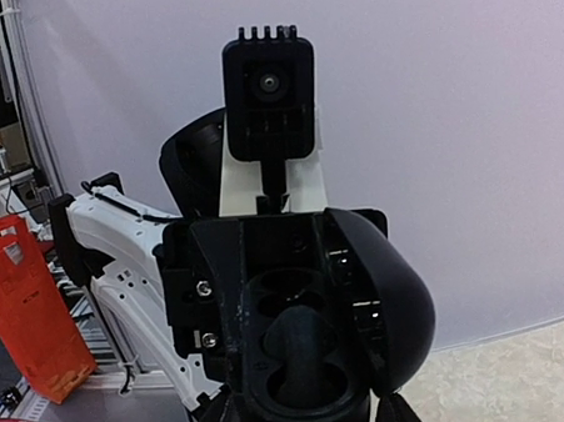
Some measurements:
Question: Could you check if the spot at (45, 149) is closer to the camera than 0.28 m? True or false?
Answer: false

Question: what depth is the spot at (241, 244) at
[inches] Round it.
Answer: 6 in

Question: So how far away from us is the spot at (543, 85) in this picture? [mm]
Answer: 507 mm

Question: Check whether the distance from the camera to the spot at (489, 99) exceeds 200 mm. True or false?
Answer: true

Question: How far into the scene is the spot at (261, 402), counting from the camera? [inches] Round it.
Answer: 3 in

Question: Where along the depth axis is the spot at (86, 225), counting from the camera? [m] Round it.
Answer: 0.41 m

